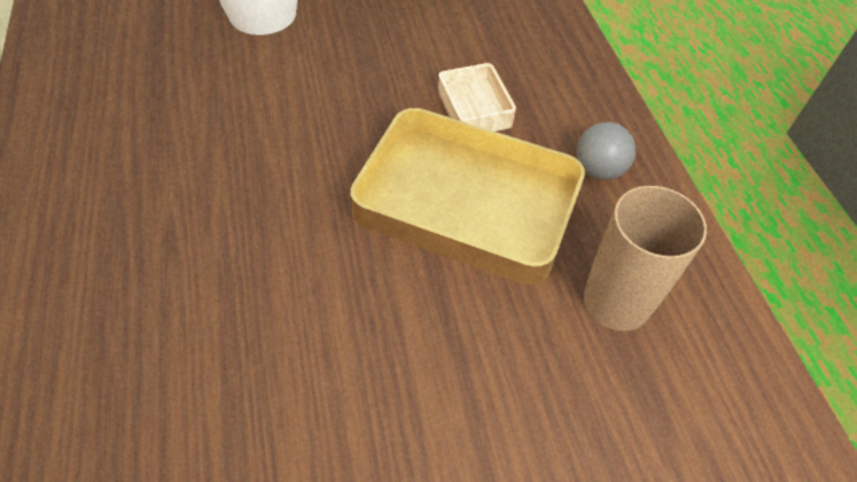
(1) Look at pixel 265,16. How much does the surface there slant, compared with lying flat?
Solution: 79°.
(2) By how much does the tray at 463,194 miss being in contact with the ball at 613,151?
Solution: 0.5 cm.
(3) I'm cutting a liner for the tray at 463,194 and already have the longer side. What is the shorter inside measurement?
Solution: 11.6 cm.
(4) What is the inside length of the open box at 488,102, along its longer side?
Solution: 6.4 cm.
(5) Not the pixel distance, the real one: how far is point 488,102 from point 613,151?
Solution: 14.3 cm.
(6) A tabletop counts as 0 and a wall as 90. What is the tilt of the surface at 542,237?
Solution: 0°.
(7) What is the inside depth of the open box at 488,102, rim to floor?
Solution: 1.9 cm.
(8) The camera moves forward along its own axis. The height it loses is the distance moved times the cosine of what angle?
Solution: 35°.
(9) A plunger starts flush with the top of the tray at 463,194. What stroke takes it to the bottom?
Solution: 2.4 cm.
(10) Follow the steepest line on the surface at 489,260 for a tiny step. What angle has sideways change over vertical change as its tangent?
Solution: 0°.
